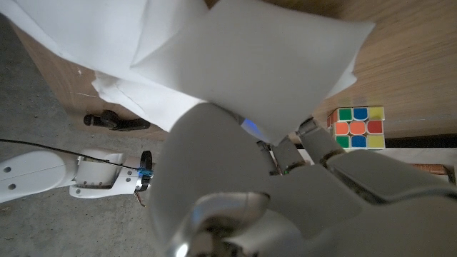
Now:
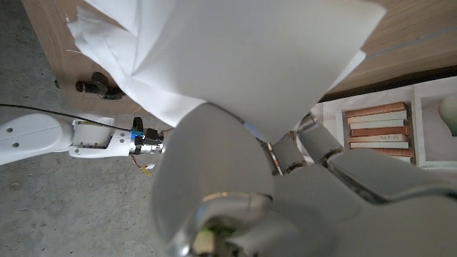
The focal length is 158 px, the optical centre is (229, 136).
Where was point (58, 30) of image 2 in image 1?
[69, 78]
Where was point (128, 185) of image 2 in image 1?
[125, 215]
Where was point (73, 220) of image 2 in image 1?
[60, 252]
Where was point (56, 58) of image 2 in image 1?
[66, 98]
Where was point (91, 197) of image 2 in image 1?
[83, 226]
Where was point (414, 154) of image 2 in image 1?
out of view
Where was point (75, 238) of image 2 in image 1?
out of view
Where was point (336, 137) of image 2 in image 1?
hidden
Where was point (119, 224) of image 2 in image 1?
out of view
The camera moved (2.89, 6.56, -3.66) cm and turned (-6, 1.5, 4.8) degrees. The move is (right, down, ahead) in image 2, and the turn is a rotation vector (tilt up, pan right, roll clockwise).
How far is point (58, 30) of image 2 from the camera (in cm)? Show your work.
Match in image 1: (69, 78)
Lens distortion: small, but non-square pixels can throw off triangulation
Depth ≈ 21.4 cm
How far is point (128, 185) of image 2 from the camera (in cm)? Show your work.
Match in image 1: (125, 215)
Lens distortion: small, but non-square pixels can throw off triangulation
Depth ≈ 75.4 cm
